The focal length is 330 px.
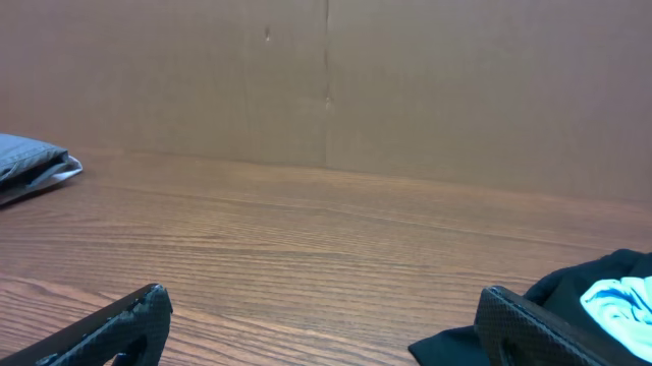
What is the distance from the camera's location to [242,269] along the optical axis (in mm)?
381

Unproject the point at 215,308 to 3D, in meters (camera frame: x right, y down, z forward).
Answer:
(-0.107, 0.127, 0.328)

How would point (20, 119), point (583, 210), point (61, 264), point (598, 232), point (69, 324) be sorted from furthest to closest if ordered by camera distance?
point (20, 119) > point (583, 210) > point (598, 232) > point (61, 264) > point (69, 324)

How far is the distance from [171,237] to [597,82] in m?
0.656

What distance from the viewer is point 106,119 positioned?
682mm

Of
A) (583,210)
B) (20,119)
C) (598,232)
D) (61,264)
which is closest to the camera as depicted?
(61,264)

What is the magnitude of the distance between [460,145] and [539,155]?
13.0 cm

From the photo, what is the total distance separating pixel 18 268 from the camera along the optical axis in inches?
14.52

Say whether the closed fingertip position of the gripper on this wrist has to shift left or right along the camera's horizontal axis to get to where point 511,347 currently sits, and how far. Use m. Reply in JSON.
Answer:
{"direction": "right", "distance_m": 0.047}

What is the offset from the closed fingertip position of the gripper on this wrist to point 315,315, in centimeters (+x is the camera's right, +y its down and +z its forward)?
(-0.7, 9.7, 23.0)

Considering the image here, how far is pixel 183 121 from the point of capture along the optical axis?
0.652 meters

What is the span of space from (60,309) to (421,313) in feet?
1.164

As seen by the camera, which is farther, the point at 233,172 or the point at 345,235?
the point at 233,172

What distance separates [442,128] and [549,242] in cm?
23.7

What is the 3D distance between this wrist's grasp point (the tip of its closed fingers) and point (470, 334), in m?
0.270

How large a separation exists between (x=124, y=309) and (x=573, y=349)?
0.093 m

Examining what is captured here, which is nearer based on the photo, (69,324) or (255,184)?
(69,324)

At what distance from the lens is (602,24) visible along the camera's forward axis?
46.4cm

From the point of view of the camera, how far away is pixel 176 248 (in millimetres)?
412

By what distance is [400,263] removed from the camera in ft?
1.308

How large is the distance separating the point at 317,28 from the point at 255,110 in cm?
18.3

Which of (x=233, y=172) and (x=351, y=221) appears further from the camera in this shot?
(x=233, y=172)

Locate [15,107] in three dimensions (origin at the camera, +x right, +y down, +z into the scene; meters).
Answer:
(-0.665, -0.161, 0.709)

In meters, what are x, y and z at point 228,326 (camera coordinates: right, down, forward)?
(-0.089, 0.137, 0.309)

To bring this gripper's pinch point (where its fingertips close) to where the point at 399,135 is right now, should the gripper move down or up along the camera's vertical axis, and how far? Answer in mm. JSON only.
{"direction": "up", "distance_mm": 117}

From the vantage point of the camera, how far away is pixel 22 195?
51.5cm

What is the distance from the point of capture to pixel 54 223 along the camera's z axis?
0.452m
